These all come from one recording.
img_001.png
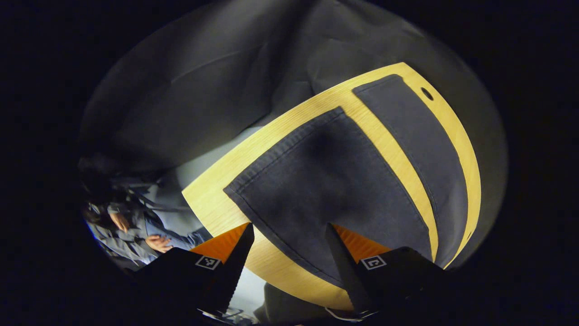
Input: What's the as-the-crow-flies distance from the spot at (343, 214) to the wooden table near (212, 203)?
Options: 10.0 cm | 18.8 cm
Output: 18.8 cm
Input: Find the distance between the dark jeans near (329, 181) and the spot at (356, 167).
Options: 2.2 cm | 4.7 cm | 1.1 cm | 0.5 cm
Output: 4.7 cm
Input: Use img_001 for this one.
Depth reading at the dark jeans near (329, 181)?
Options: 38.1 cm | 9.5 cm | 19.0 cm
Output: 19.0 cm
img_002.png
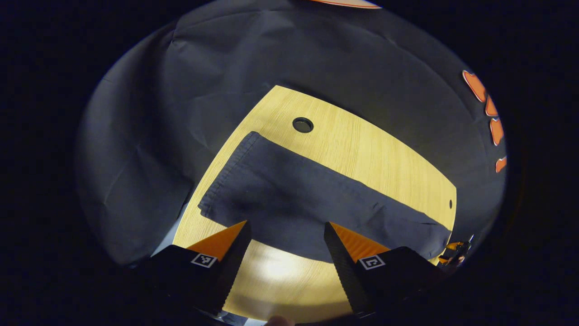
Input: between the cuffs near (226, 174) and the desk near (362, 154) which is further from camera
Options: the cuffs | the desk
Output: the desk
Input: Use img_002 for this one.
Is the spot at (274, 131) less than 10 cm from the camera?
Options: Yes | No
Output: No
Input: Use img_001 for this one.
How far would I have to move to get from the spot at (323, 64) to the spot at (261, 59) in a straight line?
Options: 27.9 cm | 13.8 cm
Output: 27.9 cm
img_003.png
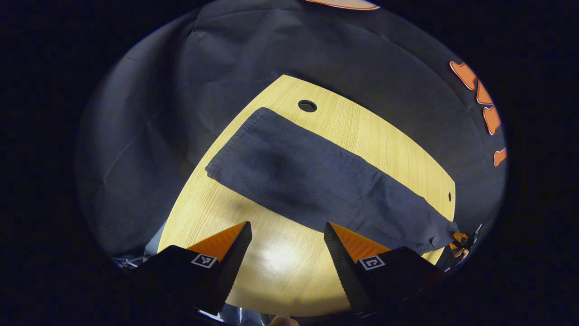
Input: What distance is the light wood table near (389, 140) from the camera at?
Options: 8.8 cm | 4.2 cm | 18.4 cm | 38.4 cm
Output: 38.4 cm
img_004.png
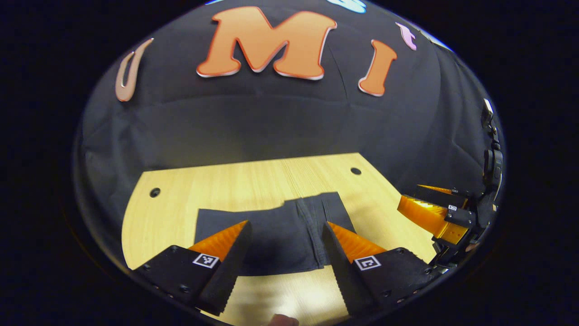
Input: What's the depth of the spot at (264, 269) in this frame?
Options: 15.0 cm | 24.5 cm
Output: 24.5 cm
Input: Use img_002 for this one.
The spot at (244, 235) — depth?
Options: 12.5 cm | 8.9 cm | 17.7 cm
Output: 12.5 cm
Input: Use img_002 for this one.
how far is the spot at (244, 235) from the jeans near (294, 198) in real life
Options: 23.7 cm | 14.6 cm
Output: 14.6 cm
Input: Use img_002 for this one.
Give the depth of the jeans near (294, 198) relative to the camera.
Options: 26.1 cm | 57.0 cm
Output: 26.1 cm
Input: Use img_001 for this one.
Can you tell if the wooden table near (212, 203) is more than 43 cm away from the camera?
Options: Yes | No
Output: No
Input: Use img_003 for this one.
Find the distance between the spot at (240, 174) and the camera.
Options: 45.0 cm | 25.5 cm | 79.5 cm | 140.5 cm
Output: 25.5 cm
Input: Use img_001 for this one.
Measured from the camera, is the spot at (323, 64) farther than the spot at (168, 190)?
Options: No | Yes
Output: No
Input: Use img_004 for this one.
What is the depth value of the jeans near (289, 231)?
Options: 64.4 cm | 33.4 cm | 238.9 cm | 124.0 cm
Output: 33.4 cm
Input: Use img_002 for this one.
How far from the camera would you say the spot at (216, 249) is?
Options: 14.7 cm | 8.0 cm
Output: 8.0 cm
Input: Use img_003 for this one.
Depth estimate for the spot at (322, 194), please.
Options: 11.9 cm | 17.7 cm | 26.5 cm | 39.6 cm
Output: 26.5 cm
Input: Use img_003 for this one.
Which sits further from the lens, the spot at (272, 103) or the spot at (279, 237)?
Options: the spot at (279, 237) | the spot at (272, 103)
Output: the spot at (272, 103)
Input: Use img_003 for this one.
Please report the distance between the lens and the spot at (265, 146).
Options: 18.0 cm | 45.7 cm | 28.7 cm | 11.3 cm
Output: 28.7 cm
